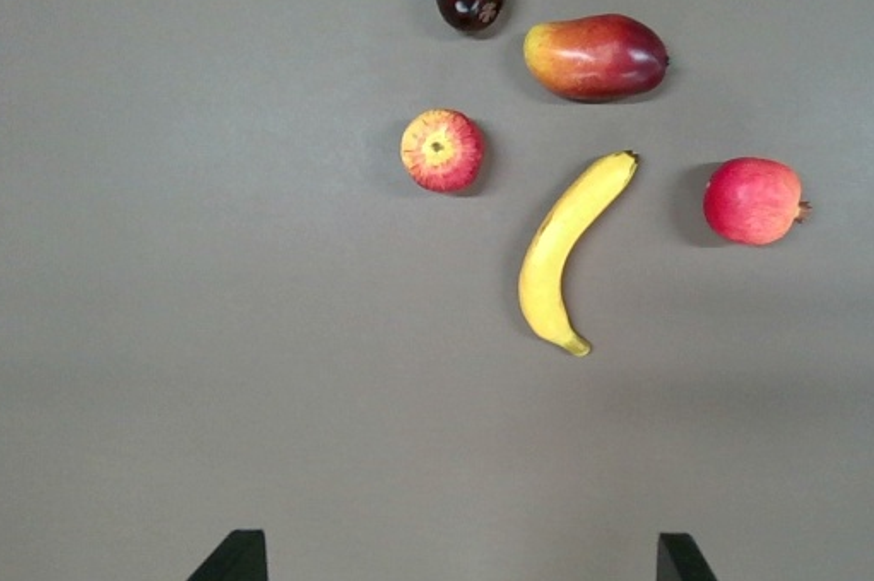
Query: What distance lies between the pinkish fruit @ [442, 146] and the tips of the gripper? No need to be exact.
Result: From the fingertips, the distance to the pinkish fruit @ [442, 146] comes to 0.45m.
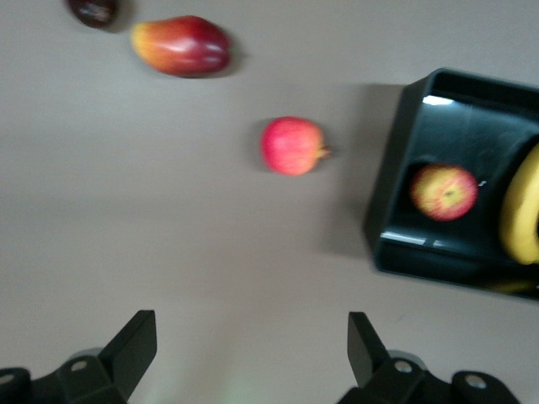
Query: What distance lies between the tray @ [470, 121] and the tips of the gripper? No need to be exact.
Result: From the fingertips, the distance to the tray @ [470, 121] comes to 0.44m.
